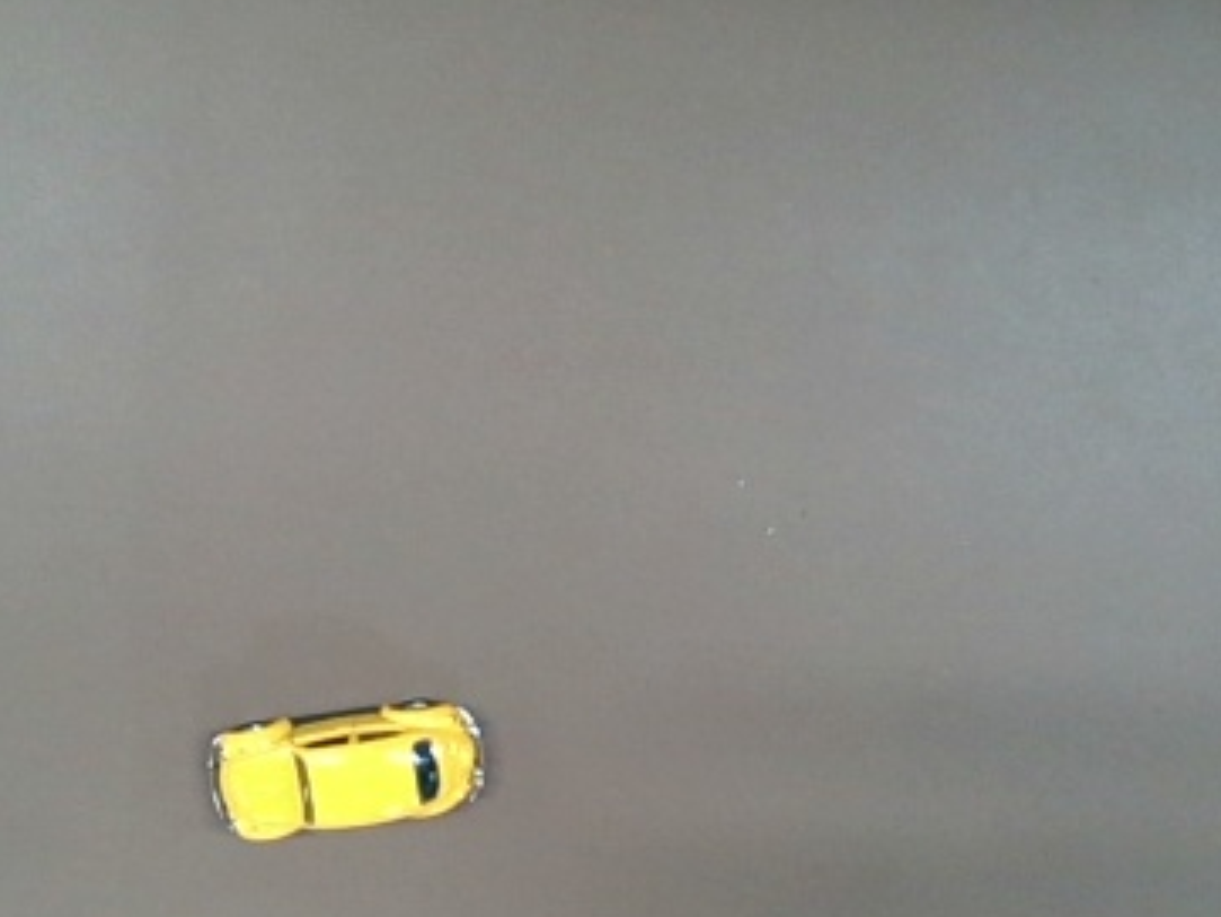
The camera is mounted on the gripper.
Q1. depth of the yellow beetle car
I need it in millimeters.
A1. Approximately 521 millimetres.

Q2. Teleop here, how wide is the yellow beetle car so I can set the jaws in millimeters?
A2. Approximately 47 millimetres.

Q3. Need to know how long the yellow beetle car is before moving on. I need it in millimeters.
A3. Approximately 113 millimetres.

